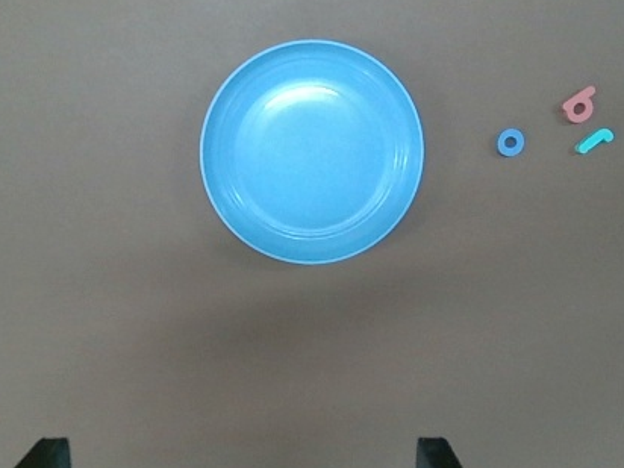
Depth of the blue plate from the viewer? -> 21.1 inches
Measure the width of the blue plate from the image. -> 7.7 inches
